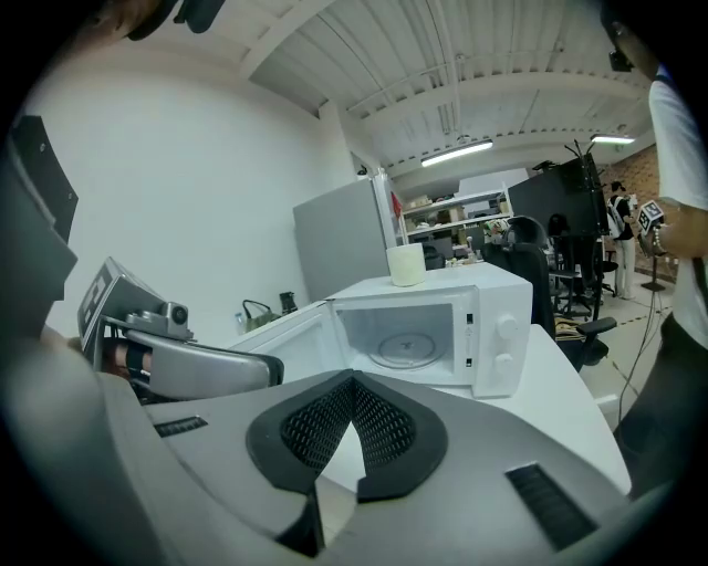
Of the point at 289,180 and the point at 487,209, the more remote from the camera is the point at 487,209.
The depth gap between the point at 447,283 and the farther point at 371,195 is 45.0 cm.
The 3D distance between the point at 487,209 and the point at 344,234 comes to 351.1 cm.
A string stretched from the point at 289,180 to the point at 371,195 would measure 67.8 cm.
The point at 344,234 sits 86.5 cm from the camera.
The scene depth at the point at 329,219 is 87.8 cm.
